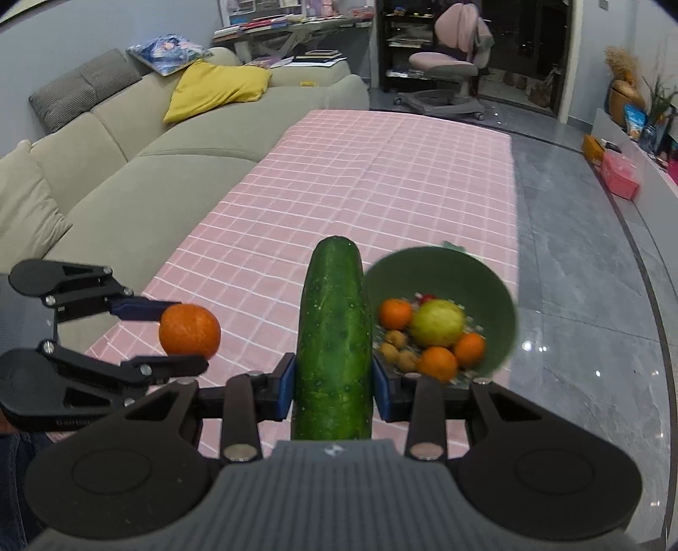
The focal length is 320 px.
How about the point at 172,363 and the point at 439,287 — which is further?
the point at 439,287

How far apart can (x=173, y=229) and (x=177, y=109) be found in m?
0.865

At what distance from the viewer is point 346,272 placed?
14.6 centimetres

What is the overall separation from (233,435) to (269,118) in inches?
45.12

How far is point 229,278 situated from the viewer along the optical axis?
1.698 ft

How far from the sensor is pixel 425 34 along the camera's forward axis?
6.481ft

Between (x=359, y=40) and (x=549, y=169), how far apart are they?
75.14 inches

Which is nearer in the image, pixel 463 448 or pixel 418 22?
pixel 463 448

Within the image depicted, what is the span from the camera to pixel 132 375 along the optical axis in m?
0.144

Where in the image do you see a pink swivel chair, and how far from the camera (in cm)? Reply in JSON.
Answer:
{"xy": [448, 59], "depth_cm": 171.8}

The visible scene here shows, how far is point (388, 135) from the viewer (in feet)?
2.710

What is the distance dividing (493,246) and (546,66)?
150.53 inches

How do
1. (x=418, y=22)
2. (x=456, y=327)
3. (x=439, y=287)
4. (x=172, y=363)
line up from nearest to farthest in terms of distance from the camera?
(x=172, y=363)
(x=456, y=327)
(x=439, y=287)
(x=418, y=22)

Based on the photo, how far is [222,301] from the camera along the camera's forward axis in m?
0.485

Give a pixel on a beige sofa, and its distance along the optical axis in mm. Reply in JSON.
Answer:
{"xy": [140, 169], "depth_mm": 876}

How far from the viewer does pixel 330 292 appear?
13.8cm

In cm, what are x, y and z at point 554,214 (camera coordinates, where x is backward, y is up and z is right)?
(-119.5, 33.2, 102.5)

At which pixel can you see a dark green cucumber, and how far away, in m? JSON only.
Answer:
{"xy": [334, 339], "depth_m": 0.125}

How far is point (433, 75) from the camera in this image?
1.731 m

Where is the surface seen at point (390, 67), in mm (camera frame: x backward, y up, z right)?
(-2338, 1963, 504)

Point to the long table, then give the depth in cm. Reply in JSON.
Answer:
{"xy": [381, 178], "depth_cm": 67.6}
